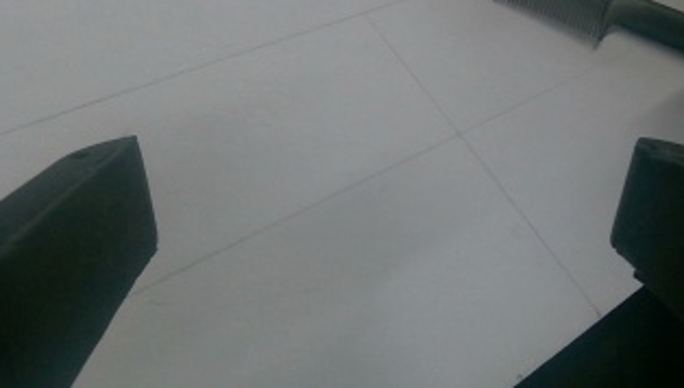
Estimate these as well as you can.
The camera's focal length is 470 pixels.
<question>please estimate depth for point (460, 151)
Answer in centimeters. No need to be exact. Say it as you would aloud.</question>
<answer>Twenty-four centimetres.</answer>
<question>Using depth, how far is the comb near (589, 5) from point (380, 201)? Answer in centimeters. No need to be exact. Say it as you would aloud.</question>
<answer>Twenty centimetres.</answer>
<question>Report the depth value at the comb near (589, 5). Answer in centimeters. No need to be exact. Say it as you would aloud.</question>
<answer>Twenty-nine centimetres.</answer>
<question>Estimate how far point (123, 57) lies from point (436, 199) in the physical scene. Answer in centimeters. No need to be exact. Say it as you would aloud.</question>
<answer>Seventeen centimetres.</answer>
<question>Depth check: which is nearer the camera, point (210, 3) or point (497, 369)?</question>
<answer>Point (497, 369).</answer>
